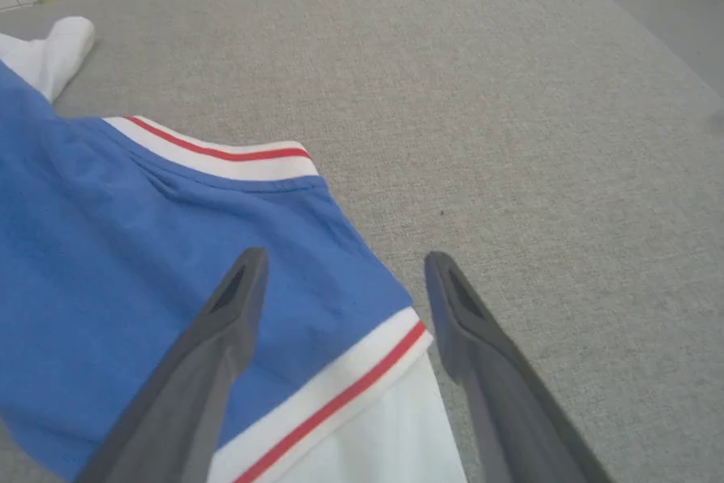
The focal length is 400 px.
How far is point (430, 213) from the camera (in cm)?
18.9
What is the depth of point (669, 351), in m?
0.154
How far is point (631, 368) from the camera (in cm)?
15.1
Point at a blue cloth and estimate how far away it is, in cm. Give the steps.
Location: (25, 250)
Opposite edges: (2, 417), (123, 136)
Span in pixels = sqrt((123 - 2)^2 + (417 - 136)^2) = 306 px
Real span ≈ 13.0 cm
Distance from the camera = focal length * real span / span in pixels = 400 * 13.0 / 306 = 17.0 cm
